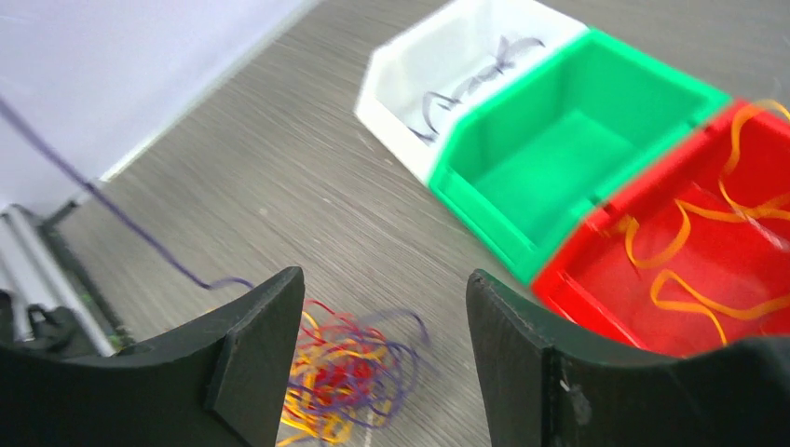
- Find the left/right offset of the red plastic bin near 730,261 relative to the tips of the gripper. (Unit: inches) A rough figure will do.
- Looks like 10 in right.
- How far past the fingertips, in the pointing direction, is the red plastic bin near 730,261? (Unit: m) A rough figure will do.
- 0.08 m in the pointing direction.
